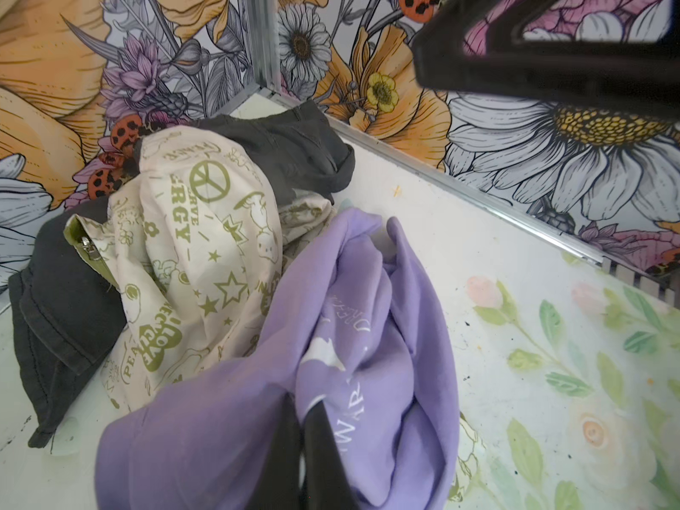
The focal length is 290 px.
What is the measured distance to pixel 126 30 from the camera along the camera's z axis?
31.3 centimetres

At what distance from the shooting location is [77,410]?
271 millimetres

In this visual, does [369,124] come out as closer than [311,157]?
No

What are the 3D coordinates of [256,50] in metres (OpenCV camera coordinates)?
(-0.159, -0.360, 0.511)

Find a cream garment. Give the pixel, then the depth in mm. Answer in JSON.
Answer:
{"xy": [205, 247], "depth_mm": 208}

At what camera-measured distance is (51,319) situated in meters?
0.26

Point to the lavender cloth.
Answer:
[391, 335]

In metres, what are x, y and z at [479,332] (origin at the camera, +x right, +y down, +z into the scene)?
(0.163, 0.087, 0.372)

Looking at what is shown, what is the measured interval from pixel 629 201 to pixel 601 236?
0.07 meters

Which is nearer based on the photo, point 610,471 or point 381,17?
point 610,471

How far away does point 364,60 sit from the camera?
46.5 centimetres

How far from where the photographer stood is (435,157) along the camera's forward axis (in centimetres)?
53.3

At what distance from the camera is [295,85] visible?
56.6 cm

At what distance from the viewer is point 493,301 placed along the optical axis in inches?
15.44

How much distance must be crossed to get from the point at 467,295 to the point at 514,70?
1.122ft

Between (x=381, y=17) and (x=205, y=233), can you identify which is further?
(x=381, y=17)

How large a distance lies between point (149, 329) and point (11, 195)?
28.0 cm

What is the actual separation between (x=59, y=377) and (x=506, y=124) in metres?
0.61

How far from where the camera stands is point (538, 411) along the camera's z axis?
1.127ft
